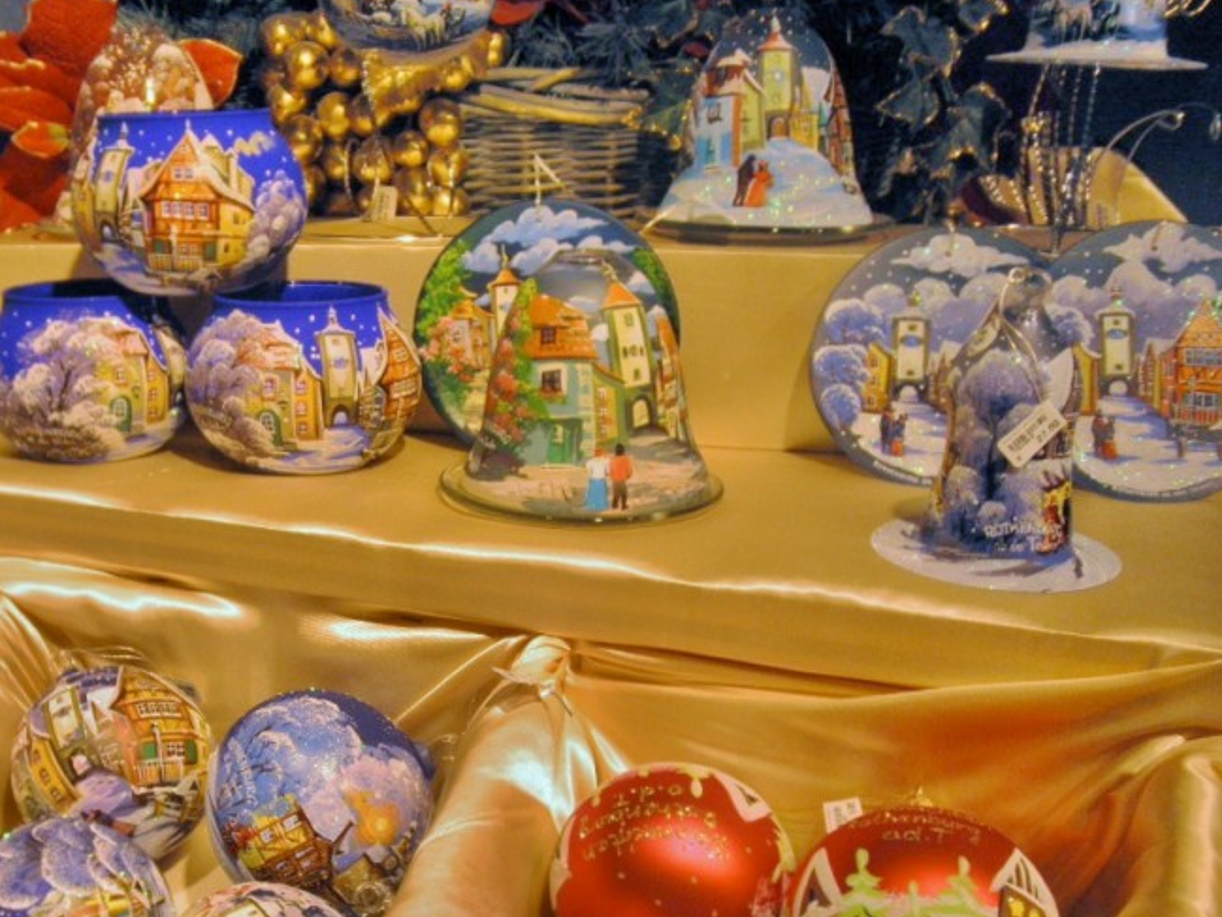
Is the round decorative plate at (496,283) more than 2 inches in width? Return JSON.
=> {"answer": true}
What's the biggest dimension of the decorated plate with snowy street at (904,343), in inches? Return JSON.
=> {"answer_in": 4.0}
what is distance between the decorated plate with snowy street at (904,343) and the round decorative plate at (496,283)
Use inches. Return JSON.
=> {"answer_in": 6.6}
